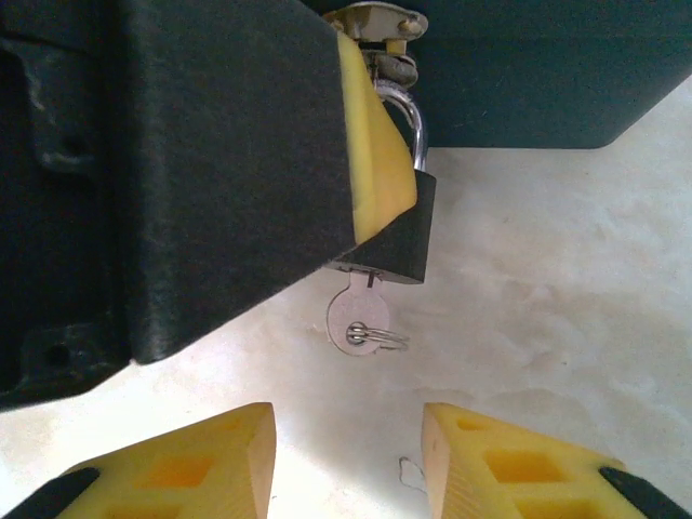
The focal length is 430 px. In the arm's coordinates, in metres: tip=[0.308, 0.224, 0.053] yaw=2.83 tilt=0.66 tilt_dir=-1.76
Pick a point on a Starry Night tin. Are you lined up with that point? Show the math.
Starry Night tin: at (519, 65)
Going straight down, the gripper lands at: (361, 402)
Error right in the image ≈ 0.042 m
Error up in the image ≈ 0.082 m
Image right, in the arm's axes = (cos(yaw), sin(yaw)) = (cos(2.83), sin(2.83)) = (-0.952, 0.307)
Image up, in the arm's axes = (-sin(yaw), cos(yaw)) = (-0.307, -0.952)
Move = error right × image right + error up × image up = 0.042 × (-0.952, 0.307) + 0.082 × (-0.307, -0.952) = (-0.065, -0.065) m
Target = tip + move = (0.308, 0.224) + (-0.065, -0.065) = (0.243, 0.159) m
Distance to move = √((-0.065)² + (-0.065)²) = 0.092 m
Lined up (within 0.02 m)? 0.092 ≥ 0.02, so no
